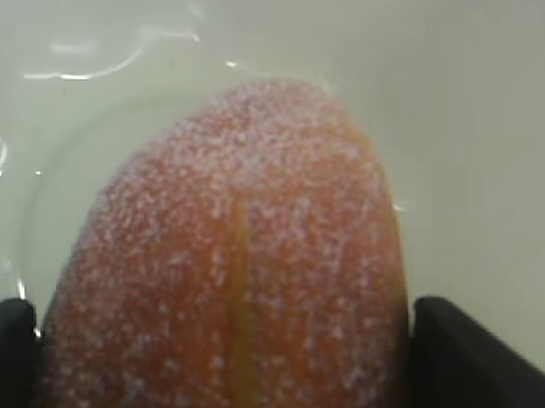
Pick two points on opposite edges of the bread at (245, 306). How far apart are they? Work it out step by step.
Physical size ≈ 5.6 cm
Opposite edges: (51, 306), (405, 306)
Apparent size = 405 − 51 = 354 px
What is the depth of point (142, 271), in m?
0.098
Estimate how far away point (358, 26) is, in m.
0.200
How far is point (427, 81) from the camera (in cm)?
19.0
